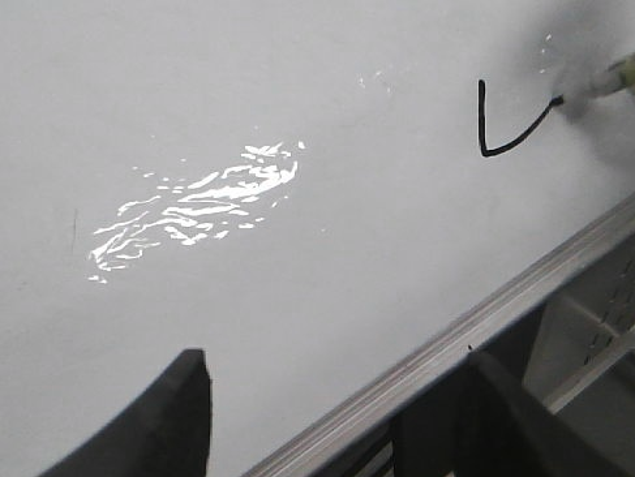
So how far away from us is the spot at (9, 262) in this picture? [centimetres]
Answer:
24.1 centimetres
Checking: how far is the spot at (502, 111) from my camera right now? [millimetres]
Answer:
330 millimetres
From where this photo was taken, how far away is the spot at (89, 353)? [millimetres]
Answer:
255 millimetres
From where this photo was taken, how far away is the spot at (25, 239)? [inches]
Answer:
9.6 inches
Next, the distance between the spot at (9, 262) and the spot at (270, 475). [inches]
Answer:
5.5 inches
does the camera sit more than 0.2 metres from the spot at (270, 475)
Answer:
Yep
